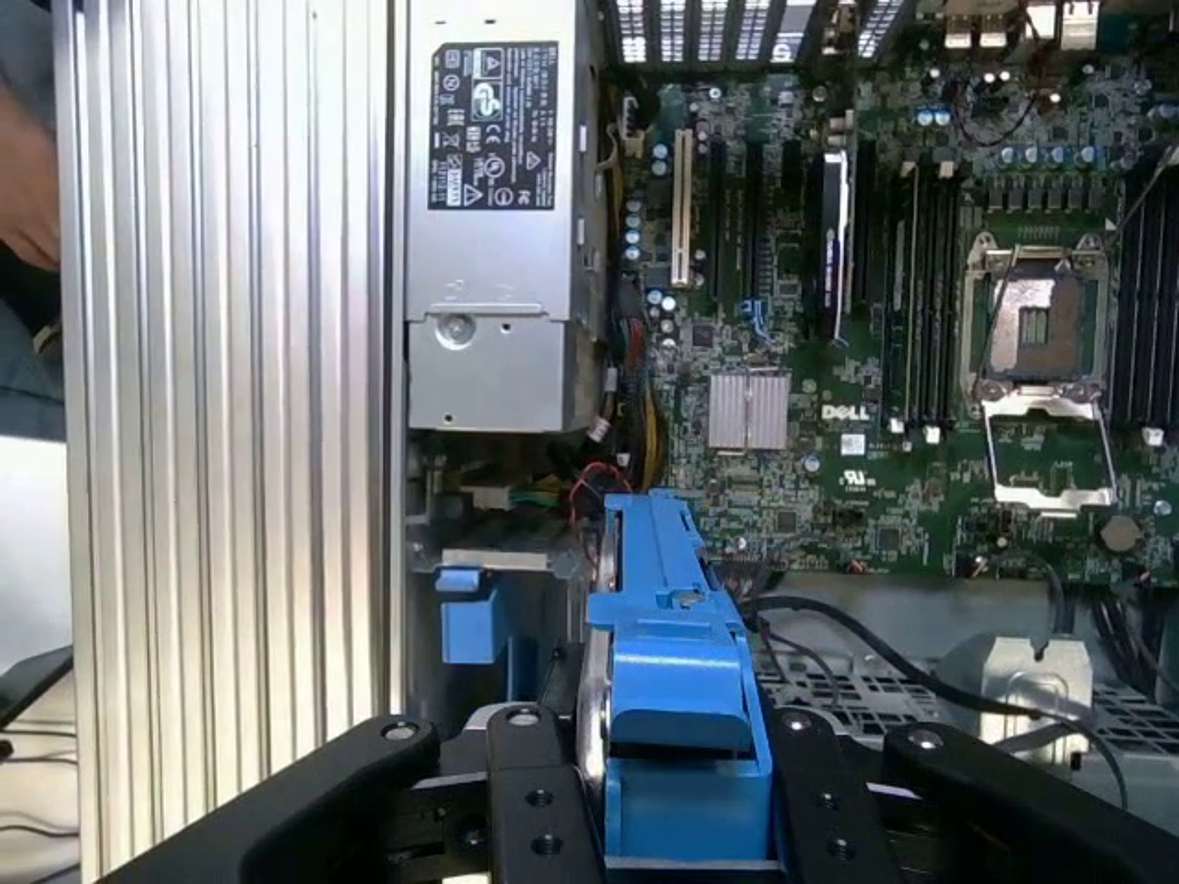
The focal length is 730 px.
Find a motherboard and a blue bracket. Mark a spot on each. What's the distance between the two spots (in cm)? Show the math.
Motherboard: pixel (910, 286), depth ≈ 41.2 cm
Blue bracket: pixel (682, 676), depth ≈ 9.9 cm
Gap across the image ≈ 21.1 cm
Depth gap = 41.2 - 9.9 = 31.3 cm
Total distance = √(gap across the image² + depth gap²) = √(21.1² + 31.3²) = 37.7 cm
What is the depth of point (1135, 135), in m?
0.400
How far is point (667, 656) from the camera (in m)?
0.101
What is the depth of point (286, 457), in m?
0.484
